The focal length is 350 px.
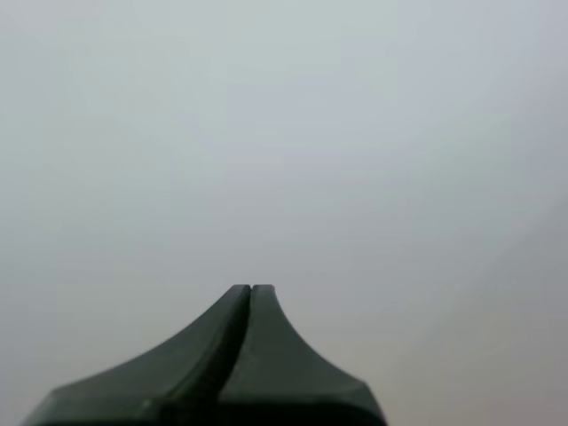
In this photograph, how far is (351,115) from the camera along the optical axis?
1.427 ft

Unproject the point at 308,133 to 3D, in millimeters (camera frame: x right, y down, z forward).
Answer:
(23, -99, 435)

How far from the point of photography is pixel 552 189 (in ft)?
1.422

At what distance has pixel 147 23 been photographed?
44.4 centimetres

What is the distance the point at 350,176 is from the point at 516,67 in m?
0.259

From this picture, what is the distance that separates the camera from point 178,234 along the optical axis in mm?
435

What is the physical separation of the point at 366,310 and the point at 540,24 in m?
0.431

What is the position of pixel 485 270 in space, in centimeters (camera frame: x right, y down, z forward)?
(24.6, 7.3, 43.1)

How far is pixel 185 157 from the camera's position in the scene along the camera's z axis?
0.434 meters

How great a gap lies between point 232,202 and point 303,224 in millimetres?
94

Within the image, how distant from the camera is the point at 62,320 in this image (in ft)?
1.428

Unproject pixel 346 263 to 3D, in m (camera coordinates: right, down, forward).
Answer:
(0.070, 0.064, 0.433)

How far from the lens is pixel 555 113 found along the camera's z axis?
43.7cm

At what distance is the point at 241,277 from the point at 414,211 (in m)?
0.233

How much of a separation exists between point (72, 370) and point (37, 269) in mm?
136

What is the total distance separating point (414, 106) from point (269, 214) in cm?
22.9

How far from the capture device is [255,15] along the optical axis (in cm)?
43.8

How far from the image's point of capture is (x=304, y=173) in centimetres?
43.4
